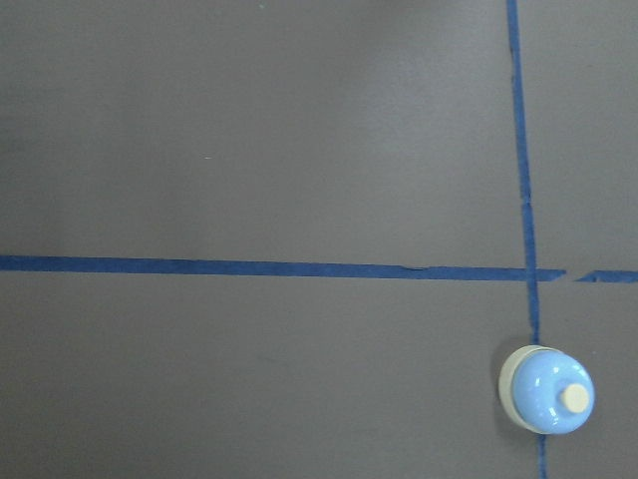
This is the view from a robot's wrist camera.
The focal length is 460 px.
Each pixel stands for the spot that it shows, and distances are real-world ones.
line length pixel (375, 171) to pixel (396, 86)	7 cm
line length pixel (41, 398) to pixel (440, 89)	37 cm
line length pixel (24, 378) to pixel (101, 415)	5 cm
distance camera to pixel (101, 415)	30 cm
